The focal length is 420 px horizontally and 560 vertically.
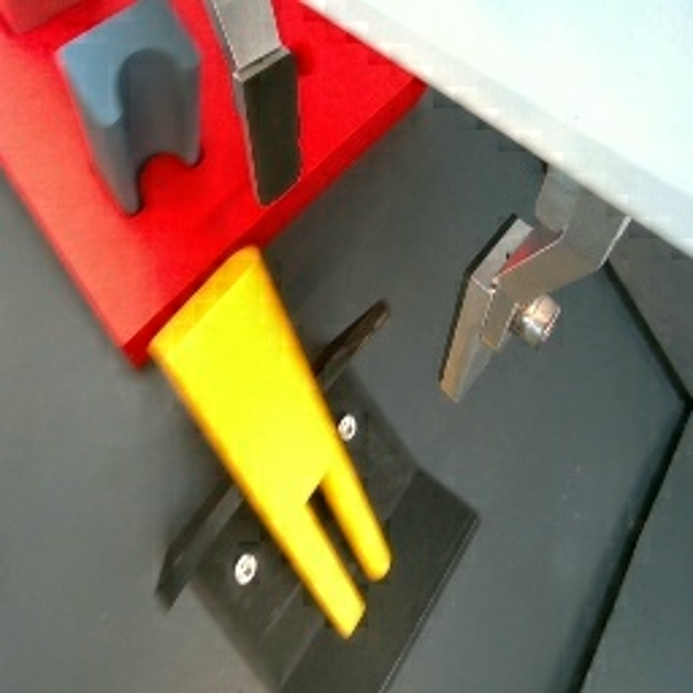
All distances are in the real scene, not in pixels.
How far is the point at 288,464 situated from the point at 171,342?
0.06 metres

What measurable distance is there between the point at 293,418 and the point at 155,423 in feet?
0.31

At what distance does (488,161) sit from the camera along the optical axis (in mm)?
311

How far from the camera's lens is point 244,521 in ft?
0.70

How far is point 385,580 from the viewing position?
0.22 metres

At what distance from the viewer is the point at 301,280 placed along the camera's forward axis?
25.0 centimetres

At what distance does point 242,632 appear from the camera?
20.5 centimetres

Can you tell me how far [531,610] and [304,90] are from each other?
10.66 inches

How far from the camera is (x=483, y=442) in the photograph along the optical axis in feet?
0.90

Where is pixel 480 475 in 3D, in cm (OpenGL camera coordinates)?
(9.1, -6.2, -27.0)

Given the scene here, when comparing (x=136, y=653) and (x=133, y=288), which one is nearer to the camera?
(x=133, y=288)

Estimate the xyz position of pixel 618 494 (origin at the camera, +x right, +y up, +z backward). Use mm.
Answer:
(205, -81, -306)

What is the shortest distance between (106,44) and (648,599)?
36.8 cm

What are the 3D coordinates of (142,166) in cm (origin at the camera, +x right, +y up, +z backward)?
(-8.4, 5.8, -17.9)

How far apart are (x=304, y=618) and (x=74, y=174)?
0.19 metres

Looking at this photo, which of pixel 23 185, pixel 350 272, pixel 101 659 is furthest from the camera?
pixel 350 272

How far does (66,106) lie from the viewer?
174 millimetres

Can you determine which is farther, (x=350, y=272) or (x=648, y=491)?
(x=648, y=491)

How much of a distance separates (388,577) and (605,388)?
0.693 ft

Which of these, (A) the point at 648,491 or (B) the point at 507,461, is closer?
(B) the point at 507,461

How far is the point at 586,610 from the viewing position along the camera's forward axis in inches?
11.11

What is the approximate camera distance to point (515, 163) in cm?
32.0

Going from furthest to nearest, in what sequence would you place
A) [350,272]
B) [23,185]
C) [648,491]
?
[648,491] → [350,272] → [23,185]
